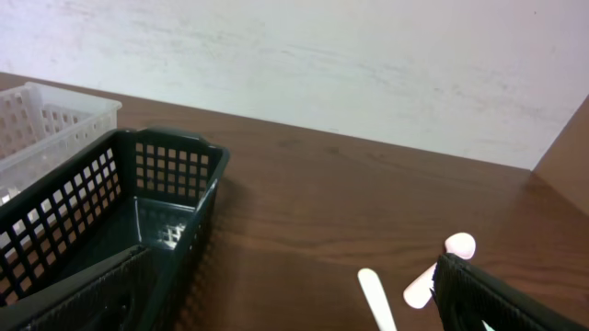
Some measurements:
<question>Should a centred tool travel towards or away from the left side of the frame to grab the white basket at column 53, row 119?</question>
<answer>towards</answer>
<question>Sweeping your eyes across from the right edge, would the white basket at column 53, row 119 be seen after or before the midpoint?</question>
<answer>after</answer>
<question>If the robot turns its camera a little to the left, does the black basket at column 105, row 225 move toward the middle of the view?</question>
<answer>yes</answer>
